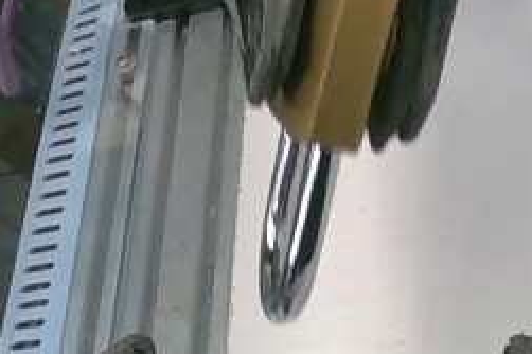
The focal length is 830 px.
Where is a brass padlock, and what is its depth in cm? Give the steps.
Pixel: (321, 104)
Endpoints: (309, 13), (390, 35)
Span in pixels = √((390 - 309)² + (35 - 13)²) = 84 px
Physical span ≈ 1.4 cm
Distance = focal length · physical span / span in pixels = 830 · 1.4 / 84 = 13.8 cm
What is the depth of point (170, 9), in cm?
47.4
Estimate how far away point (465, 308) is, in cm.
34.5
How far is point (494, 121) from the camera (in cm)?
38.1
